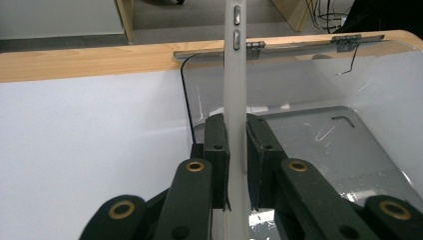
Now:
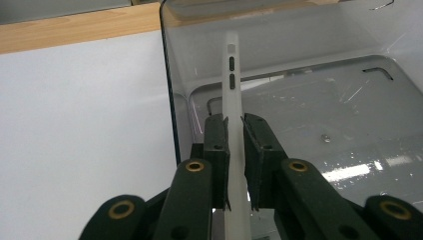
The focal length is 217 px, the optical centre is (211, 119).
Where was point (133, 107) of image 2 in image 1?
[140, 139]
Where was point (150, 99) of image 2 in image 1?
[155, 132]
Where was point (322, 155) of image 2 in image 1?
hidden
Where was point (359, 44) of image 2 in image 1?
[329, 95]
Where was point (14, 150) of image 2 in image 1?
[26, 174]
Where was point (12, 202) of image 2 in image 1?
[24, 224]
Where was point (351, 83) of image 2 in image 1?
[323, 128]
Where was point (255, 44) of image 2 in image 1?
[246, 90]
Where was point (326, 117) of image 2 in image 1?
[304, 155]
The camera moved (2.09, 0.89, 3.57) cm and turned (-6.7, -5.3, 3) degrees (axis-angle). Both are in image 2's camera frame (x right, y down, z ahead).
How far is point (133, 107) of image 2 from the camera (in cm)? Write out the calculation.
Same point in image 1: (140, 139)
Lens distortion: small
With the camera's turn undone = (140, 139) rotated by (6.7, 5.3, -3) degrees = (162, 116)
Parallax in x = 162 − 133 = 29 px
Pixels from centre = 162 − 211 = -49 px
Depth = (focal length × move right − pixels from centre × move ahead) / parallax = (217 × 2.09 − (-49) × 3.57) / 29 = (453.53 − (-174.93)) / 29 = 628.46 / 29 = 21.7 cm
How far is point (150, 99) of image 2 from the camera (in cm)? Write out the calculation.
Same point in image 1: (155, 132)
Lens distortion: small
With the camera's turn undone = (155, 132) rotated by (6.7, 5.3, -3) degrees = (176, 109)
Parallax in x = 176 − 150 = 26 px
Pixels from centre = 176 − 211 = -35 px
Depth = (focal length × move right − pixels from centre × move ahead) / parallax = (217 × 2.09 − (-35) × 3.57) / 26 = (453.53 − (-124.95)) / 26 = 578.48 / 26 = 22.2 cm
